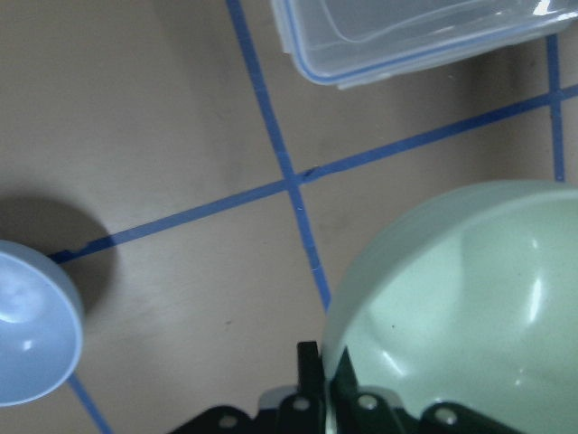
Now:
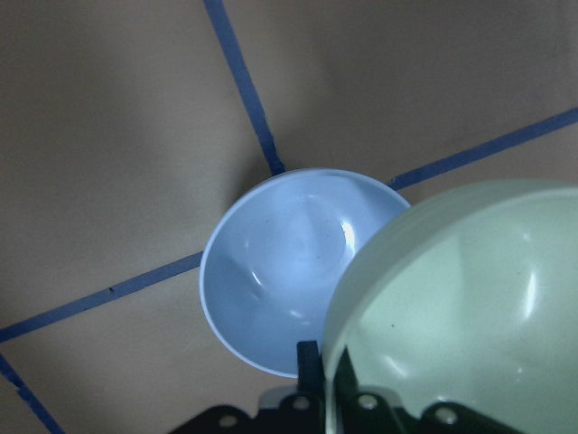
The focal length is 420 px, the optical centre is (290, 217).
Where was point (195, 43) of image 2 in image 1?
out of view
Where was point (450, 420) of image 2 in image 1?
on the gripper
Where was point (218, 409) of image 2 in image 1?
on the gripper
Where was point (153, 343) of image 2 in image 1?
out of view
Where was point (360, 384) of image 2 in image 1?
moved
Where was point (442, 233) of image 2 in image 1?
moved
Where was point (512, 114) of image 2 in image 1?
[199, 195]
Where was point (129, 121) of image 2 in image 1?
out of view
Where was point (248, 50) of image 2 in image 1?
out of view
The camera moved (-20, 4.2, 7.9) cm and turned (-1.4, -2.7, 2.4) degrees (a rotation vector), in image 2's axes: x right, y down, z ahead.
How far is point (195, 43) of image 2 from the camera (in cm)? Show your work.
Match in image 1: out of view, so can't triangulate
Depth by eye ≈ 23.3 cm
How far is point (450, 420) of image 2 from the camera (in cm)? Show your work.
Match in image 1: it moves with the camera, so can't triangulate
Depth by eye ≈ 10.2 cm
